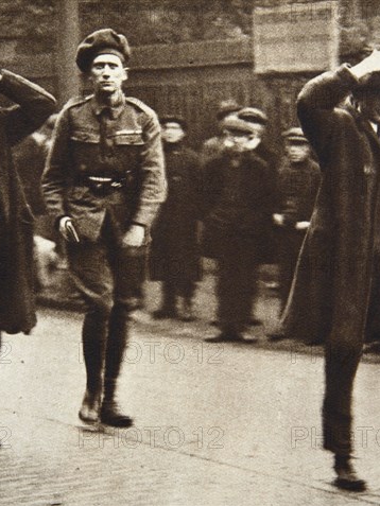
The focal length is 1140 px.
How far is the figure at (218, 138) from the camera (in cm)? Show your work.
Edges: (233, 99), (202, 159)
Actual size ≈ 40.4 cm
Size in pixels = √((233 - 202)² + (159 - 99)²) = 68 px
Distance = focal length · actual size / size in pixels = 1140 · 40.4 / 68 = 677.3 cm
